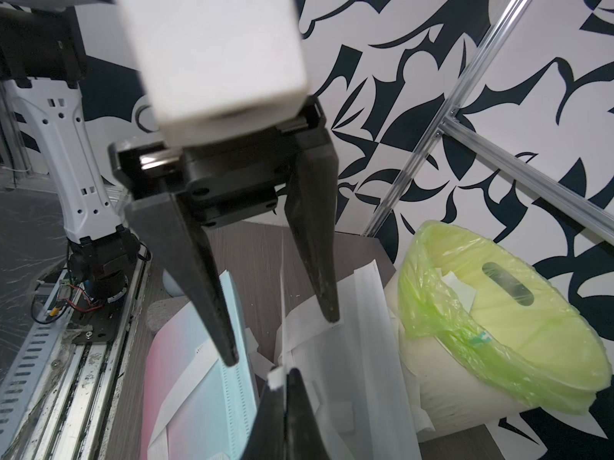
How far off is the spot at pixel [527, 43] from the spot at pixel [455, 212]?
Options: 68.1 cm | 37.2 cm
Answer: 37.2 cm
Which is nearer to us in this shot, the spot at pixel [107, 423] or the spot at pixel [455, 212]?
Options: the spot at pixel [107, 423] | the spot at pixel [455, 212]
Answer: the spot at pixel [107, 423]
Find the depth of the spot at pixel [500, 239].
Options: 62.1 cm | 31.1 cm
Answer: 62.1 cm
